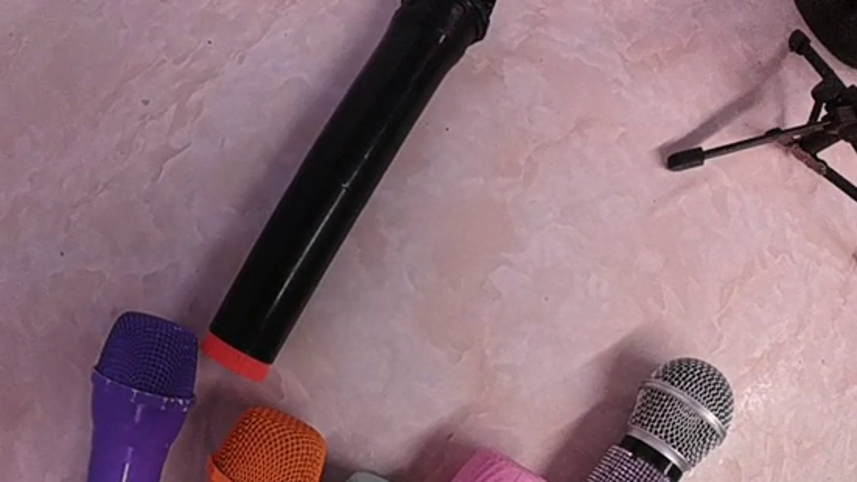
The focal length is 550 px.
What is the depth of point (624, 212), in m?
0.28
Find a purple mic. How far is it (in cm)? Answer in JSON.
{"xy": [145, 370], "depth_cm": 20.9}
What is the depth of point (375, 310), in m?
0.26
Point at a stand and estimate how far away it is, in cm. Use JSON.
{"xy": [851, 118], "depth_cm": 22.8}
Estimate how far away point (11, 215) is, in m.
0.26
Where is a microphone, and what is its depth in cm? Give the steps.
Position in the image: (447, 2)
Edges: (316, 140), (379, 180)
Size in pixels = sqrt((379 - 316)^2 + (180 - 140)^2) = 75 px
True size ≈ 3.4 cm
Depth = focal length * true size / size in pixels = 550 * 3.4 / 75 = 24.9 cm
